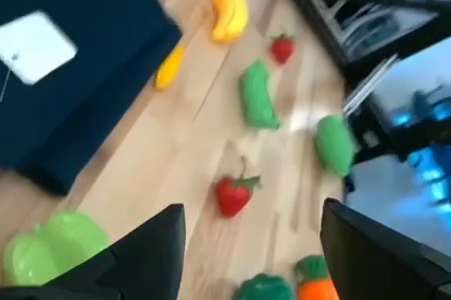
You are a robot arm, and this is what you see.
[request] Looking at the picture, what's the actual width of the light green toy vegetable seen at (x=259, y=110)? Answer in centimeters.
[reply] Close to 3.0 cm.
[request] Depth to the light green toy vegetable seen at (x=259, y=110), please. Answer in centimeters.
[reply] 38.2 cm or so.
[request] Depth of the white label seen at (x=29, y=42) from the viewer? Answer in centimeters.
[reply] Somewhere near 21.6 cm.
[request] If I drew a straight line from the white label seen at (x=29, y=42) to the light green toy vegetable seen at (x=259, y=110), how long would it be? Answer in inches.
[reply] The distance is about 9.2 in.
